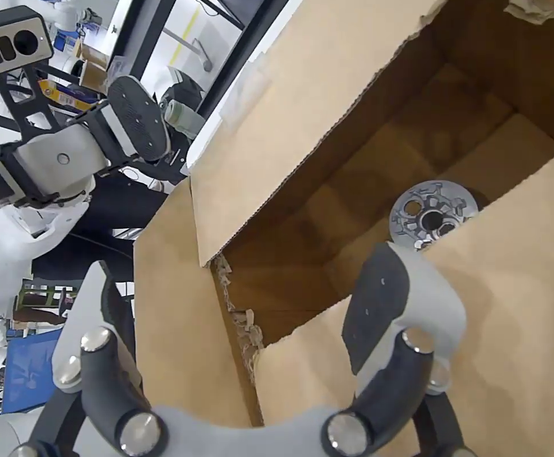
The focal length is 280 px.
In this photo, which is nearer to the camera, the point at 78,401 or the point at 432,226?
the point at 78,401

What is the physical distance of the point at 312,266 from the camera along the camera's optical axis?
0.314 meters

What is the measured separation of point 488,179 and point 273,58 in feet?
0.691

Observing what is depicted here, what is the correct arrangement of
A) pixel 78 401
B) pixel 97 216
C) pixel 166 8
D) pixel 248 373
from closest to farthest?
pixel 78 401 → pixel 248 373 → pixel 166 8 → pixel 97 216

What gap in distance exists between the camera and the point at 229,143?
230mm

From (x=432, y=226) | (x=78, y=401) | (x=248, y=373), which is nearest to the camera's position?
(x=78, y=401)

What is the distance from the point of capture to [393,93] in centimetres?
28.1

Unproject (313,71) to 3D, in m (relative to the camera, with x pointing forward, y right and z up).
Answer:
(0.173, 0.023, 0.096)

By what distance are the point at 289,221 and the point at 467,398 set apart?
256 mm

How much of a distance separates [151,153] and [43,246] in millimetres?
290

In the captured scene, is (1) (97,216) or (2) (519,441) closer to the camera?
(2) (519,441)

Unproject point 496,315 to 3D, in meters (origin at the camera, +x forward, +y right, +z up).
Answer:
(0.099, 0.078, -0.031)

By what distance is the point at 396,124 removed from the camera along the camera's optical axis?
0.304m

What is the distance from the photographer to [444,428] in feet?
0.244

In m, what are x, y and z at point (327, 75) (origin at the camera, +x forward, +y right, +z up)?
(0.164, 0.029, 0.088)

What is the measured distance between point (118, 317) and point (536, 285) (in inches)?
5.54

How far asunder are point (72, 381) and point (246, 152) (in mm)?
174

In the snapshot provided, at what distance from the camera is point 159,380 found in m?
0.209

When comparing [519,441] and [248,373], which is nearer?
[519,441]

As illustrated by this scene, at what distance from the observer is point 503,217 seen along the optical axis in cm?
10.4

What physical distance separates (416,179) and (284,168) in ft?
0.578

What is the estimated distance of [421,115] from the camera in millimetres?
291

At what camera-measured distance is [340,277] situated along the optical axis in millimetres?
314
